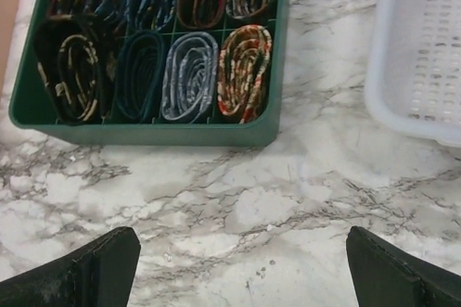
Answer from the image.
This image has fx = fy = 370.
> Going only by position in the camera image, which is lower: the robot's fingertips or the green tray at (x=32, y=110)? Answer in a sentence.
The robot's fingertips are lower in the camera image.
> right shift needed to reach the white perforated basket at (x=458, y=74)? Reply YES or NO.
YES.
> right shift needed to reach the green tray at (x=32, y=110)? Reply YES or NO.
NO.
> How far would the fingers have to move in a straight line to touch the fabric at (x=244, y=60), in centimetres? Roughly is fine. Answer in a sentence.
Distance from the claw tips to the fabric at (x=244, y=60) is estimated at 27cm.
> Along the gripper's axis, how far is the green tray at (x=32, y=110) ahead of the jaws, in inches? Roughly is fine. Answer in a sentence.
Along where the gripper points, the separation between its tips and the green tray at (x=32, y=110) is 11in.
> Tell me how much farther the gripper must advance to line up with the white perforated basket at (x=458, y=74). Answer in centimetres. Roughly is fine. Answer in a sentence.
The along-axis distance from the fingertips to the white perforated basket at (x=458, y=74) works out to 26cm.
